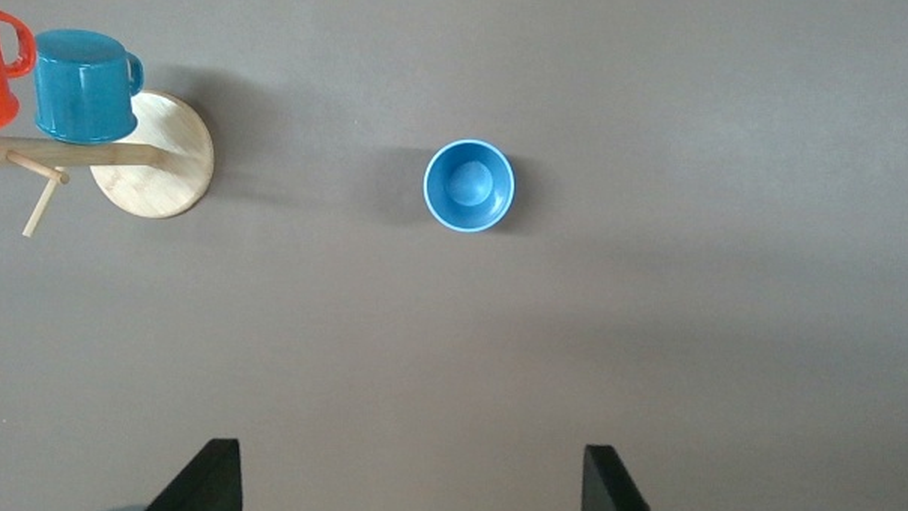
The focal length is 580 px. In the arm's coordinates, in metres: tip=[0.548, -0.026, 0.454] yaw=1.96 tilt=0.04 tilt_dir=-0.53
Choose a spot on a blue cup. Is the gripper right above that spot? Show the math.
Blue cup: at (89, 78)
Spot straight below the gripper: (455, 266)
Error right in the picture ≈ -0.275 m
Error up in the picture ≈ 0.173 m
Picture right, in the arm's axes = (cos(yaw), sin(yaw)) = (cos(1.96), sin(1.96)) = (-0.379, 0.925)
Picture up, in the arm's axes = (-sin(yaw), cos(yaw)) = (-0.925, -0.379)
Move = error right × picture right + error up × picture up = -0.275 × (-0.379, 0.925) + 0.173 × (-0.925, -0.379) = (-0.056, -0.320) m
Goal = tip + move = (0.548, -0.026) + (-0.056, -0.320) = (0.492, -0.346) m
Distance to move = √((-0.056)² + (-0.320)²) = 0.325 m
Lined up (within 0.02 m)? 0.325 ≥ 0.02, so no
